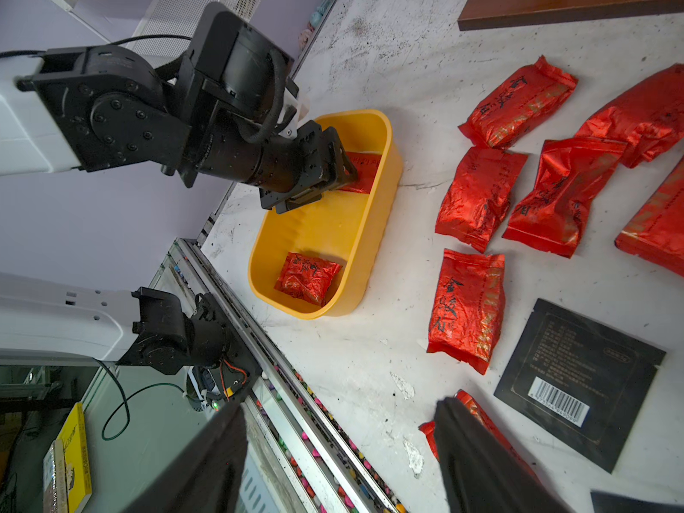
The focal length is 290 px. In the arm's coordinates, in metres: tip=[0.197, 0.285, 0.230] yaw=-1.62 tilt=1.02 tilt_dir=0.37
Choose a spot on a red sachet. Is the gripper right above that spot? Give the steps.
Red sachet: pixel (655, 113)
Going straight down, the gripper lands at: (471, 402)
Gap right in the image ~ 0.173 m
Gap up in the image ~ 0.189 m
Image right, in the arm's axes = (cos(yaw), sin(yaw)) = (cos(-1.62), sin(-1.62)) = (-0.049, -0.999)
Image up, in the arm's axes = (-sin(yaw), cos(yaw)) = (0.999, -0.049)
Move = gap right * image right + gap up * image up = 0.173 * (-0.049, -0.999) + 0.189 * (0.999, -0.049) = (0.180, -0.182) m
Target = tip + move = (0.197, 0.285) + (0.180, -0.182) = (0.377, 0.103) m
Length of the move = sqrt(0.180**2 + (-0.182)**2) = 0.256 m
Lined up (within 0.02 m)? 0.256 >= 0.02, so no
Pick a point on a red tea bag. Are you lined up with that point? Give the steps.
Red tea bag: pixel (520, 104)
Going straight down, the gripper lands at: (471, 402)
Gap right in the image ~ 0.098 m
Gap up in the image ~ 0.251 m
Image right, in the arm's axes = (cos(yaw), sin(yaw)) = (cos(-1.62), sin(-1.62)) = (-0.049, -0.999)
Image up, in the arm's axes = (-sin(yaw), cos(yaw)) = (0.999, -0.049)
Move = gap right * image right + gap up * image up = 0.098 * (-0.049, -0.999) + 0.251 * (0.999, -0.049) = (0.246, -0.110) m
Target = tip + move = (0.197, 0.285) + (0.246, -0.110) = (0.443, 0.175) m
Length of the move = sqrt(0.246**2 + (-0.110)**2) = 0.269 m
Lined up (within 0.02 m)? 0.269 >= 0.02, so no
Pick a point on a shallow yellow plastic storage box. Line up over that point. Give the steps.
Shallow yellow plastic storage box: pixel (335, 228)
Going straight down, the gripper lands at: (471, 402)
Gap right in the image ~ -0.141 m
Gap up in the image ~ 0.201 m
Image right, in the arm's axes = (cos(yaw), sin(yaw)) = (cos(-1.62), sin(-1.62)) = (-0.049, -0.999)
Image up, in the arm's axes = (-sin(yaw), cos(yaw)) = (0.999, -0.049)
Move = gap right * image right + gap up * image up = -0.141 * (-0.049, -0.999) + 0.201 * (0.999, -0.049) = (0.208, 0.131) m
Target = tip + move = (0.197, 0.285) + (0.208, 0.131) = (0.405, 0.416) m
Length of the move = sqrt(0.208**2 + 0.131**2) = 0.246 m
Lined up before the move (within 0.02 m)? 0.246 >= 0.02, so no
